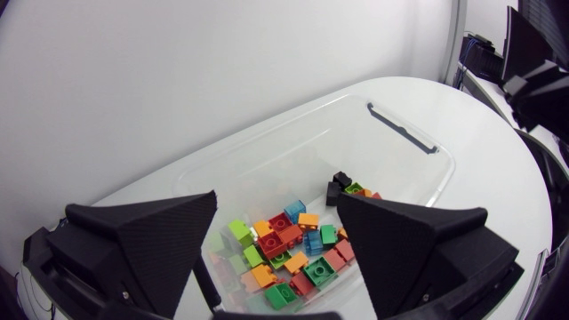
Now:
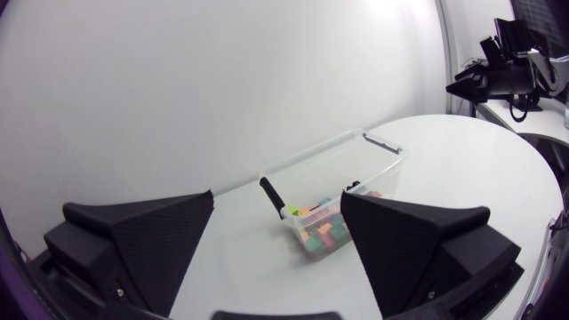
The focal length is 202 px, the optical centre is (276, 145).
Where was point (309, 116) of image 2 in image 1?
[272, 59]
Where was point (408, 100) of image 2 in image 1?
[397, 54]
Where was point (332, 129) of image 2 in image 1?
[303, 79]
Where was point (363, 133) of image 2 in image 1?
[368, 103]
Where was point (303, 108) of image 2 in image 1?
[263, 47]
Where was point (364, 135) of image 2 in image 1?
[370, 107]
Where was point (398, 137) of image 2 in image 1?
[390, 100]
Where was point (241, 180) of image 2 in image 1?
[173, 154]
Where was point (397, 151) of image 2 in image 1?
[432, 149]
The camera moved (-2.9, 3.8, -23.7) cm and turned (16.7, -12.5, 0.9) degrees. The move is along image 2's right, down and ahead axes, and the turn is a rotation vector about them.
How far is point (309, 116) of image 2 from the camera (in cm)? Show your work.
In image 1: (272, 59)
Lens distortion: small
Corrected for the turn = (272, 59) rotated by (-16.7, 12.5, -0.9) degrees = (315, 121)
Parallax in x = 315 − 309 = 6 px, too small to triangulate
Depth by eye ≈ 74.0 cm
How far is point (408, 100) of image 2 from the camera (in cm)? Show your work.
In image 1: (397, 54)
Lens distortion: too large to triangulate
Depth by eye ≈ 91.4 cm
